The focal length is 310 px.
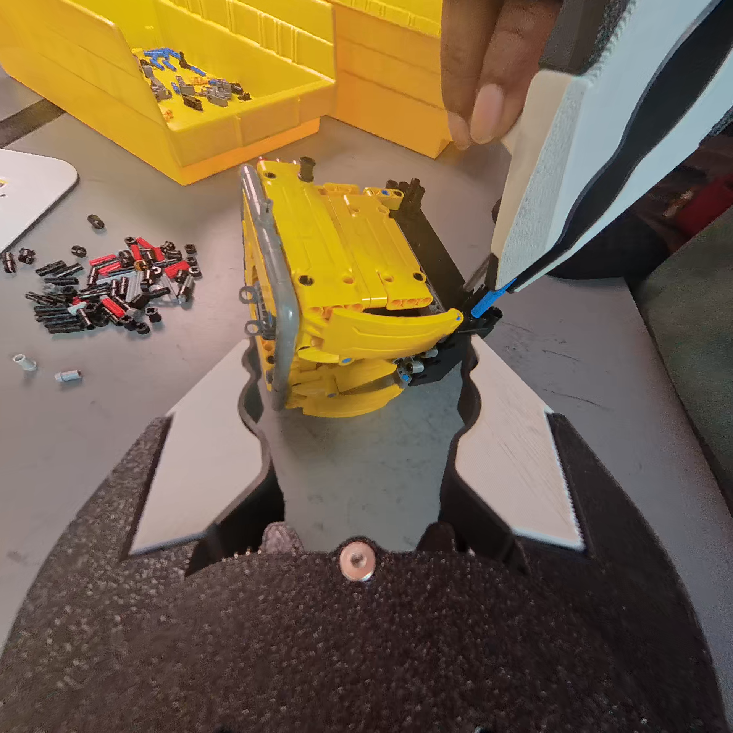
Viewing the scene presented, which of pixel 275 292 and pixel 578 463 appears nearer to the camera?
pixel 578 463

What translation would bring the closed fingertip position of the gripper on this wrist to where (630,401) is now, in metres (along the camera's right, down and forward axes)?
(0.195, 0.040, 0.075)

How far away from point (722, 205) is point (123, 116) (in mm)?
2700

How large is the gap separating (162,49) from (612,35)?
58.0 centimetres

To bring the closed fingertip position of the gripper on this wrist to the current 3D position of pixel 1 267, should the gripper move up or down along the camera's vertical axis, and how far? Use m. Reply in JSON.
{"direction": "up", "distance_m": 0.051}

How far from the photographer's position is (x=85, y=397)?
0.551ft

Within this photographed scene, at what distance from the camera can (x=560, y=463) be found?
7.4 cm

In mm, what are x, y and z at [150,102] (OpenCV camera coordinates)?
(-149, -183, 213)

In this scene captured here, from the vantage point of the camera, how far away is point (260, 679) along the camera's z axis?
0.131 ft

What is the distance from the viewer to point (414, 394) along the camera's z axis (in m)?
0.20

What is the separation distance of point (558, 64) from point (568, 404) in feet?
0.66

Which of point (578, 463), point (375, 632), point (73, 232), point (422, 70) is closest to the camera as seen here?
point (375, 632)

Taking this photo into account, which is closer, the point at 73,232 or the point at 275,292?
the point at 275,292

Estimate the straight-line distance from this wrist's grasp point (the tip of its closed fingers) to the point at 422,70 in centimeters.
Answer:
33.7

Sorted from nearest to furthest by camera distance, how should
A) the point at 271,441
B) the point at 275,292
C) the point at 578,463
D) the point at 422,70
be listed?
the point at 578,463
the point at 275,292
the point at 271,441
the point at 422,70

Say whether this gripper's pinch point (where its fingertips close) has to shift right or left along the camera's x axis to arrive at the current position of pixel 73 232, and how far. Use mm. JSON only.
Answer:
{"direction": "left", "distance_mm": 217}

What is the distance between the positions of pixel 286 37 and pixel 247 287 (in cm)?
36.1

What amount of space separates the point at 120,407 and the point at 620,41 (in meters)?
0.23

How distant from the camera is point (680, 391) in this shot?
233mm

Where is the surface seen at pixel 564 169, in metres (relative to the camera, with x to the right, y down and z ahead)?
(0.053, -0.053, 0.082)

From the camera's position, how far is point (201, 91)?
0.36 meters

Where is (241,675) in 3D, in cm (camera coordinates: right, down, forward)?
(-1.6, 4.0, 4.0)

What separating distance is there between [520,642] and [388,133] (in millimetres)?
469

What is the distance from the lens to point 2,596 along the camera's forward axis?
12.3cm

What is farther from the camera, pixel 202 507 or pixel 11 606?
pixel 11 606

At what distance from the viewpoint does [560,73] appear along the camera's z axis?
0.230ft

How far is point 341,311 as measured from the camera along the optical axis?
4.24 inches
